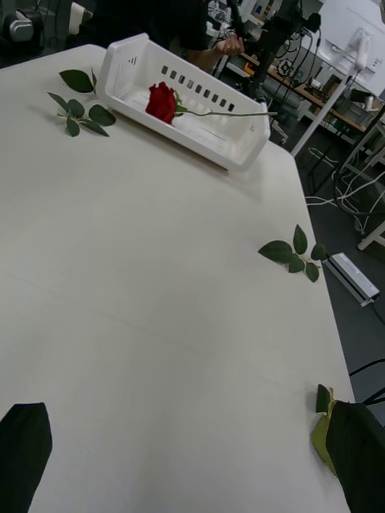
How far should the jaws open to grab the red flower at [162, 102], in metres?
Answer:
about 0.059 metres
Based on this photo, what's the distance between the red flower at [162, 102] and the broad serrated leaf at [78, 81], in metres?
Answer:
about 0.191 metres
